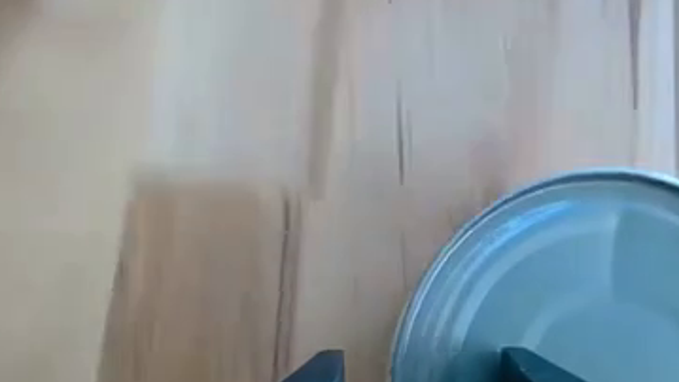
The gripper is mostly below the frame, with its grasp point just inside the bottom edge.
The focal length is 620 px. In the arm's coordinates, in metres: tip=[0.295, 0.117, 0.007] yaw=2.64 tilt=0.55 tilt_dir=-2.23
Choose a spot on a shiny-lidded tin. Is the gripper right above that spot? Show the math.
Shiny-lidded tin: pixel (611, 271)
Going straight down, the gripper lands at: (434, 374)
Error right in the image ≈ 0.033 m
Error up in the image ≈ 0.018 m
Image right, in the arm's axes = (cos(yaw), sin(yaw)) = (cos(2.64), sin(2.64)) = (-0.877, 0.481)
Image up, in the arm's axes = (-sin(yaw), cos(yaw)) = (-0.481, -0.877)
Move = error right * image right + error up * image up = 0.033 * (-0.877, 0.481) + 0.018 * (-0.481, -0.877) = (-0.038, 0.000) m
Goal = tip + move = (0.295, 0.117) + (-0.038, 0.000) = (0.257, 0.117) m
Distance to move = sqrt((-0.038)^2 + 0.000^2) = 0.038 m
Lined up (within 0.02 m)? 0.038 >= 0.02, so no
